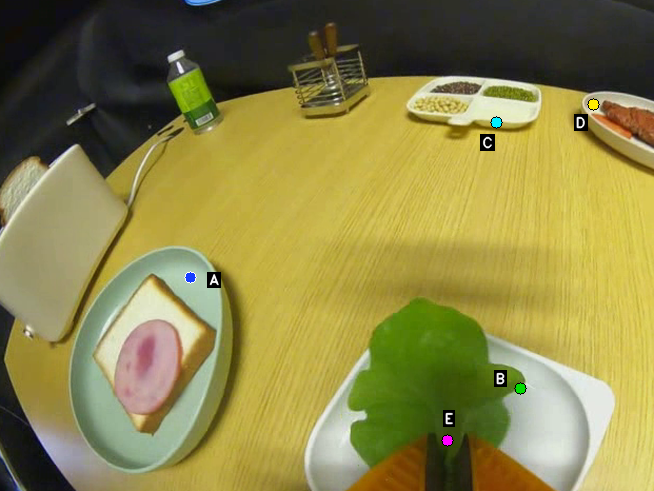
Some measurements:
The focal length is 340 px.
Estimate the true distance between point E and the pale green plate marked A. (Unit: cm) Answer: About 24.7 cm
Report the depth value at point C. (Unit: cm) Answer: About 32.7 cm
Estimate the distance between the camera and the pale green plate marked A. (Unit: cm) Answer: About 28.6 cm
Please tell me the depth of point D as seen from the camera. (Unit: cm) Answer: About 31.3 cm
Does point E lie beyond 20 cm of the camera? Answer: No
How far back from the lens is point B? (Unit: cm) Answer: About 14.5 cm
